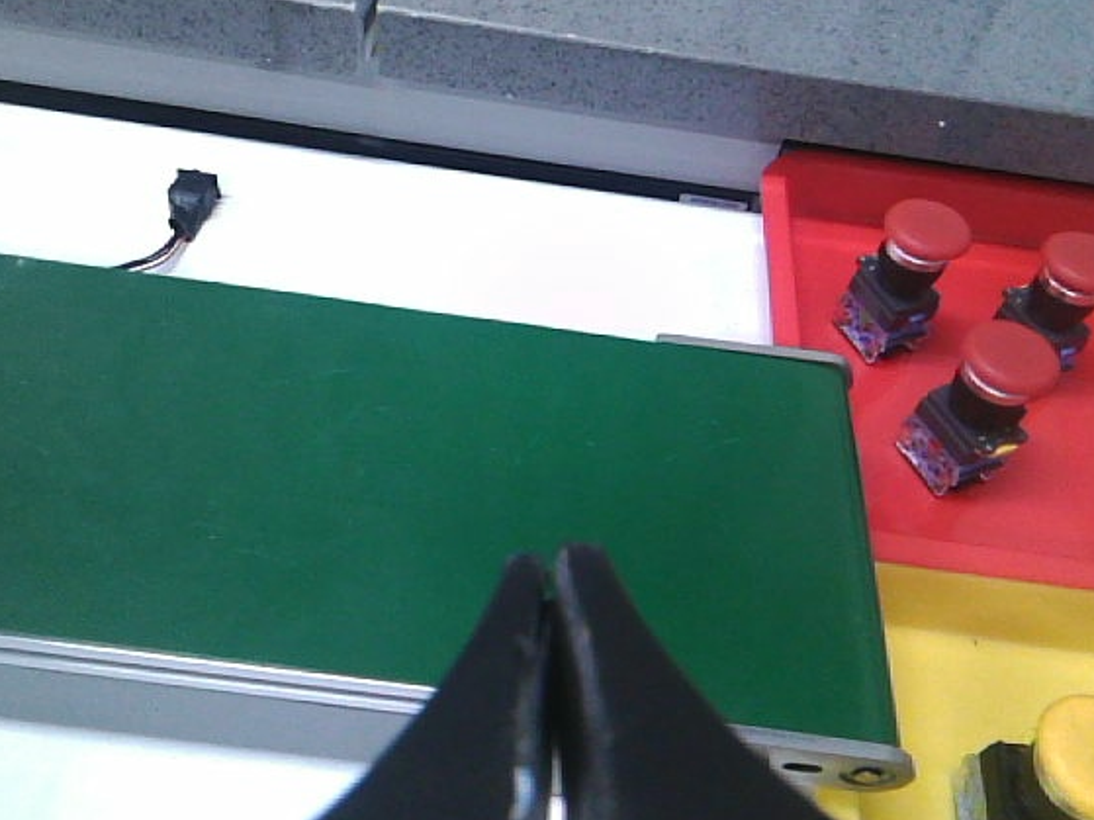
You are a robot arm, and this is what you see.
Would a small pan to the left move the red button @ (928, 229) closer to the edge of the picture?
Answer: Yes.
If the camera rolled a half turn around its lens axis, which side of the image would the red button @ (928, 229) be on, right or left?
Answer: Left.
